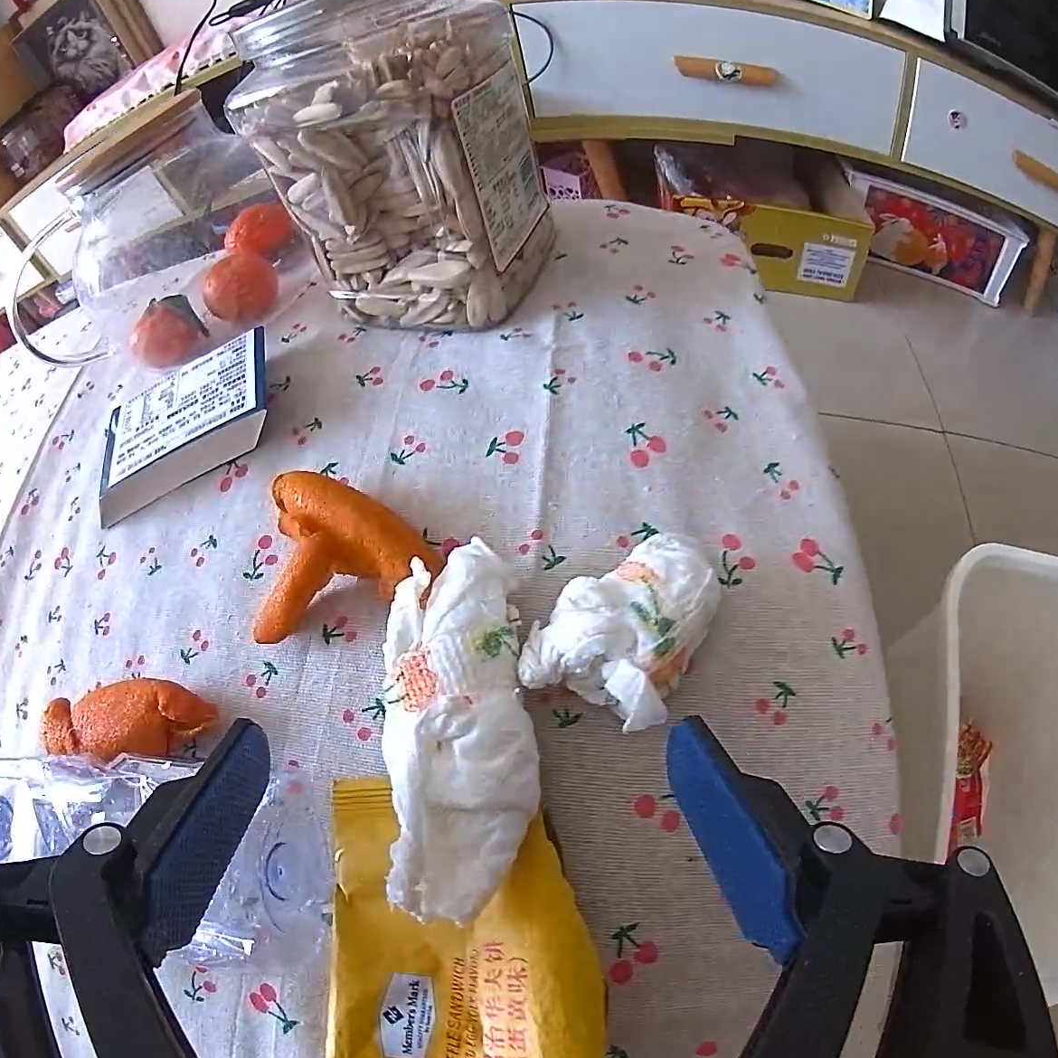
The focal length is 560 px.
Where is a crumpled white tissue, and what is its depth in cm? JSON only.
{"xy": [458, 739], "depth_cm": 11.9}
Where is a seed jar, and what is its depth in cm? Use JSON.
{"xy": [417, 169], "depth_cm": 15.1}
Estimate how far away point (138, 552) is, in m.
0.209
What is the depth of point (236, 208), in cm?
20.0
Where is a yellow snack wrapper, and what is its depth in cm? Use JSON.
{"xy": [462, 1010], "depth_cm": 10.3}
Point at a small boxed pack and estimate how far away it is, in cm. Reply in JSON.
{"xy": [182, 431], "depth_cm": 20.3}
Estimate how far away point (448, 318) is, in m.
0.207
